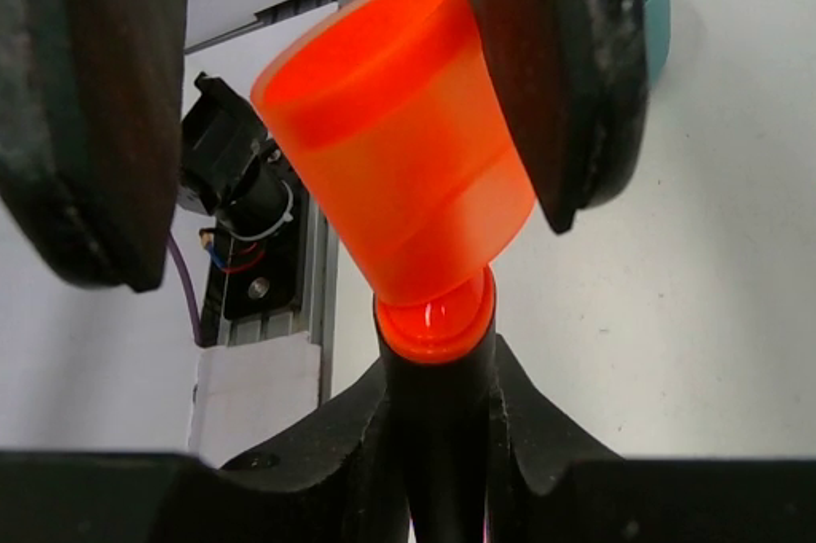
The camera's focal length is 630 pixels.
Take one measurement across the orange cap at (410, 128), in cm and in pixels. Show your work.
True size ~ 3.4 cm
Opposite edges: (338, 13), (492, 259)
Apparent size = sqrt((492 - 338)**2 + (259 - 13)**2) = 290 px
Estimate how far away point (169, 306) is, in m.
0.561
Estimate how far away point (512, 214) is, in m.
0.080
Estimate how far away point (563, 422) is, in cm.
9.2
